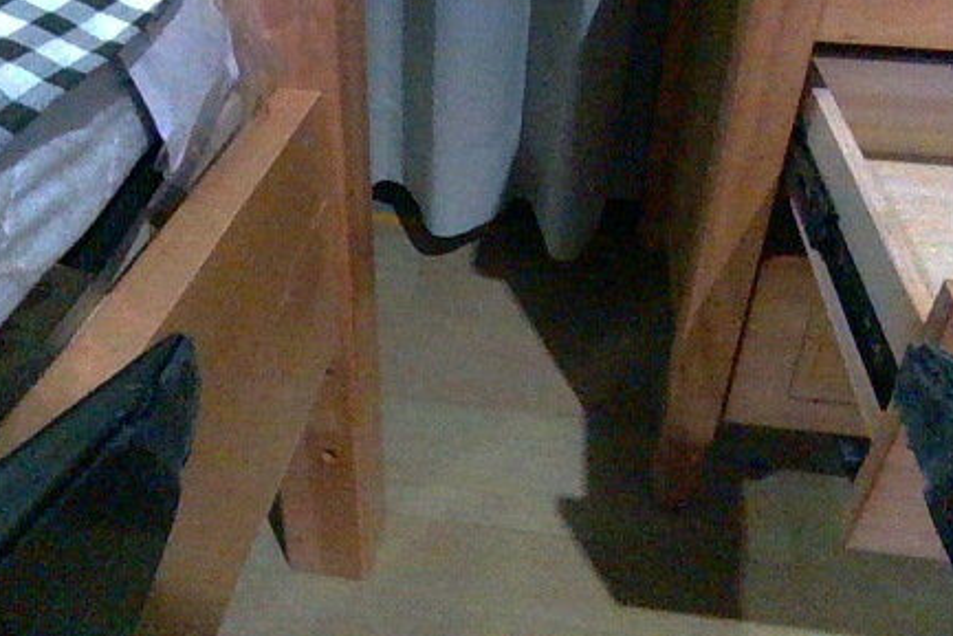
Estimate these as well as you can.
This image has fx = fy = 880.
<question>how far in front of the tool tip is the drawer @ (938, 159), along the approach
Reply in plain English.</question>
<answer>Looking down the gripper's axis, the fingertips are behind the drawer @ (938, 159) by 31.7 centimetres.</answer>
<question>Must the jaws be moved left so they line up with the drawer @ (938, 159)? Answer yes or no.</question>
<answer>no</answer>
